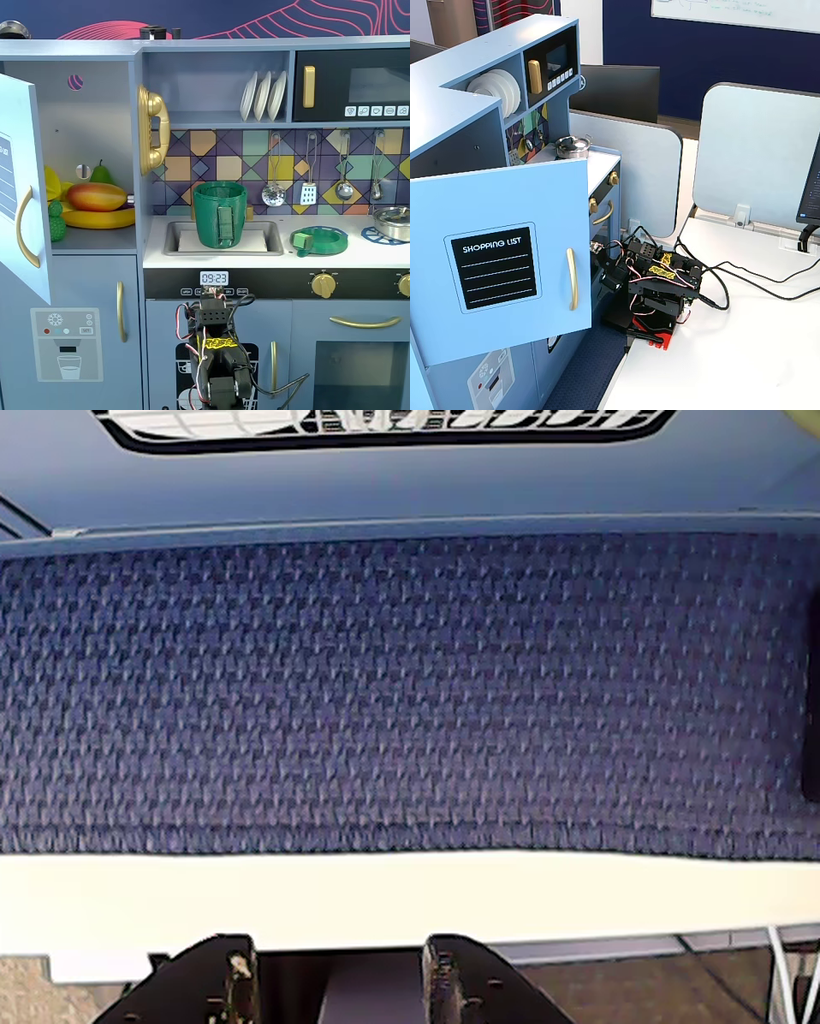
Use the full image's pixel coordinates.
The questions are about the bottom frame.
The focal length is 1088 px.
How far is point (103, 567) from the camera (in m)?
0.294
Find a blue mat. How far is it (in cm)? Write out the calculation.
Position in the image: (292, 682)
Edges: (292, 544), (292, 852)
Size in pixels = 852 - 544 = 308 px
Physical size: about 8.4 cm
Depth = focal length * physical size / size in pixels = 1088 * 8.4 / 308 = 29.7 cm
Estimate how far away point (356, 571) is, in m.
0.290
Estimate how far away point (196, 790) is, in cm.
29.5
